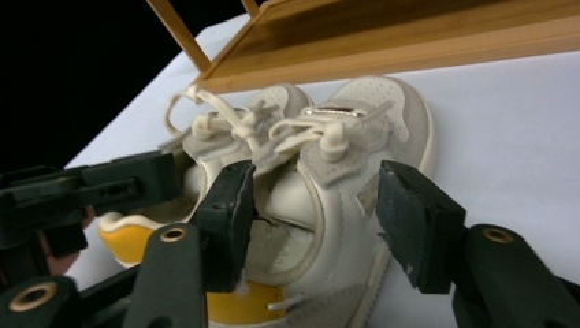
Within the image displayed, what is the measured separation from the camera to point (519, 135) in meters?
0.149

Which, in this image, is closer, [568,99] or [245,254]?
[245,254]

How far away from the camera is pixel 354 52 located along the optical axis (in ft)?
0.856

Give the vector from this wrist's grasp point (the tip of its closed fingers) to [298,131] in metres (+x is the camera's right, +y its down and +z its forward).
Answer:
(-0.005, -0.020, 0.009)

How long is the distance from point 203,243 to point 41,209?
2.90 inches

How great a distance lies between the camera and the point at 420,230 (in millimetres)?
71

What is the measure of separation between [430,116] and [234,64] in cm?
27.1

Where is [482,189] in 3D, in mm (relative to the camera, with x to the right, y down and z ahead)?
(91, 12, 140)

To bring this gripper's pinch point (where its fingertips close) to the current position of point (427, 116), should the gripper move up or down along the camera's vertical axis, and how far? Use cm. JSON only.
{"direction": "up", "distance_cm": 3.2}

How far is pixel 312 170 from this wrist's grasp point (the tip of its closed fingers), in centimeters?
1.7

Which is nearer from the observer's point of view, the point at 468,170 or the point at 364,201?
the point at 364,201

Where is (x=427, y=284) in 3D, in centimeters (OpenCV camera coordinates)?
(3.3, 2.9, 7.2)

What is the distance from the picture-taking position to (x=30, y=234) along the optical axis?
10.5 centimetres

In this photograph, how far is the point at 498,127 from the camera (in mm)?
157

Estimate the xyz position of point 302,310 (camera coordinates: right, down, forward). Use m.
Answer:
(0.005, 0.050, 0.101)

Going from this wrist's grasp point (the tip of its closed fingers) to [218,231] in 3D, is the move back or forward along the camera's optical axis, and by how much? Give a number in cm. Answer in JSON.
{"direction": "back", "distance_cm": 4.1}

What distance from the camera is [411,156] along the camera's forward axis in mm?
140

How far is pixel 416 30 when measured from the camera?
0.241 metres

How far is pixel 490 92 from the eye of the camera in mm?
174

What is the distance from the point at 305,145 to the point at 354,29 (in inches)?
8.98

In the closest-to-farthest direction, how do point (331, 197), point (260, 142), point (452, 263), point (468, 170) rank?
point (452, 263), point (331, 197), point (260, 142), point (468, 170)

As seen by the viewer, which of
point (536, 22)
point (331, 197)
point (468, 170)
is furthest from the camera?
point (536, 22)

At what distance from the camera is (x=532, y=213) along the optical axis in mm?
124

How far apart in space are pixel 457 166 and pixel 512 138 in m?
0.030

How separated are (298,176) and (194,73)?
0.385 metres

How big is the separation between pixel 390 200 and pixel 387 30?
0.731 feet
